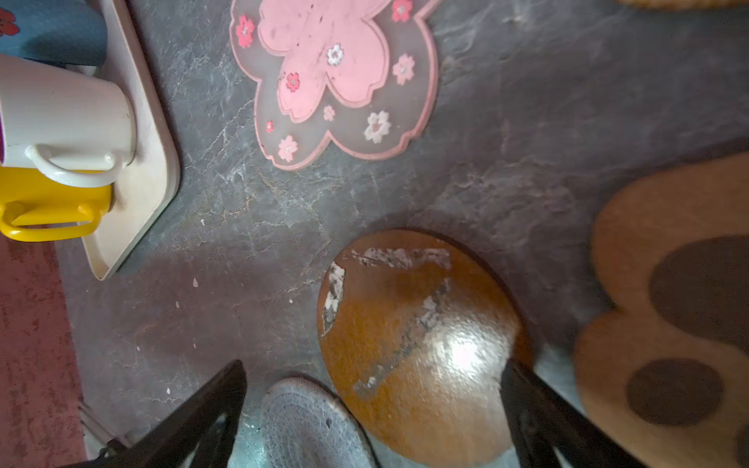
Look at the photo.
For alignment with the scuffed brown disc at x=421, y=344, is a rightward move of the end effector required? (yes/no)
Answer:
yes
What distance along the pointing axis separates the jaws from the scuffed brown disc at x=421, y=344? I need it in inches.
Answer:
0.9 inches
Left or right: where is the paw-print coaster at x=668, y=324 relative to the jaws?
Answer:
right
